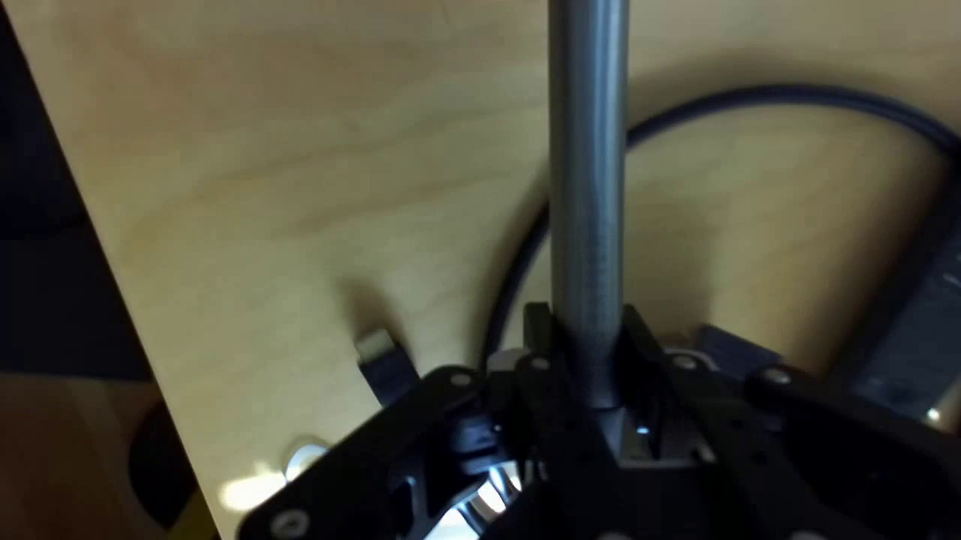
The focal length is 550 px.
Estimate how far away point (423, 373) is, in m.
0.237
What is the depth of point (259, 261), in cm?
21.5
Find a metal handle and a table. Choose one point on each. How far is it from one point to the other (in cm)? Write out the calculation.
Metal handle: pixel (588, 187), depth: about 13.0 cm
Table: pixel (263, 225), depth: about 21.1 cm
Offset across the image: about 10.9 cm
Depth offset = 21.1 - 13.0 = 8.1 cm
Distance = sqrt(offset across the image^2 + depth offset^2) = sqrt(10.9^2 + 8.1^2) = 13.6 cm
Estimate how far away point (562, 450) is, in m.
0.091
